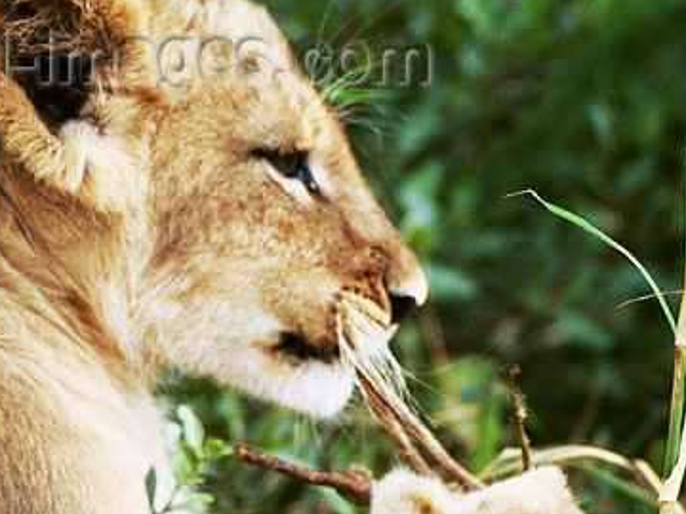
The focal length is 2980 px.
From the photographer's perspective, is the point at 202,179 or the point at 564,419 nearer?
the point at 202,179

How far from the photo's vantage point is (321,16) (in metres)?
10.0

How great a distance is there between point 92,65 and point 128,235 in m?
0.37

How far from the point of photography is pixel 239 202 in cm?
606

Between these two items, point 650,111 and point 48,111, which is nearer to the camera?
point 48,111

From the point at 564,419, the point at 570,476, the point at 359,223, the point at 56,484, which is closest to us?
the point at 56,484

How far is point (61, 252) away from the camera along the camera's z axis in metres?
5.79

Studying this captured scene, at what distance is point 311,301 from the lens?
20.1 ft

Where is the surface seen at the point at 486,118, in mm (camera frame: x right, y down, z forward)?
(500, -480, 10357)

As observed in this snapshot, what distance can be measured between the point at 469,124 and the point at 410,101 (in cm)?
23

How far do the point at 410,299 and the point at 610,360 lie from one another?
3513mm

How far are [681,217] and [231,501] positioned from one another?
2.57m

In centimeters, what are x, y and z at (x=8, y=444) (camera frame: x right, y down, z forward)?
(-59, 33, 524)

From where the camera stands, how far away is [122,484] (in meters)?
5.53

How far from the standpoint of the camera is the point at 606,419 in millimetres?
9502

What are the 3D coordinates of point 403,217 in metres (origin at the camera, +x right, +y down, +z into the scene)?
(0.19, -0.12, 9.30)

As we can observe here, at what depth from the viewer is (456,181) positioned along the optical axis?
10.3m

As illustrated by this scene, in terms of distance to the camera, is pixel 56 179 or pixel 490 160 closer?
pixel 56 179

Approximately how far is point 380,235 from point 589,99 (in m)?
3.91

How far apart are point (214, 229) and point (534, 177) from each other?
4.25 meters

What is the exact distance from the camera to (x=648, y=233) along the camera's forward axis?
10003mm

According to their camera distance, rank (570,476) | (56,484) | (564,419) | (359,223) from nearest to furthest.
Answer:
(56,484), (359,223), (570,476), (564,419)

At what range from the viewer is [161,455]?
6.16 m
